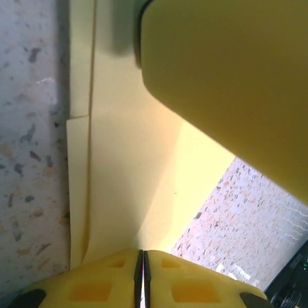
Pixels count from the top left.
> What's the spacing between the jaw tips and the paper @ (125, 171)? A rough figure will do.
4cm
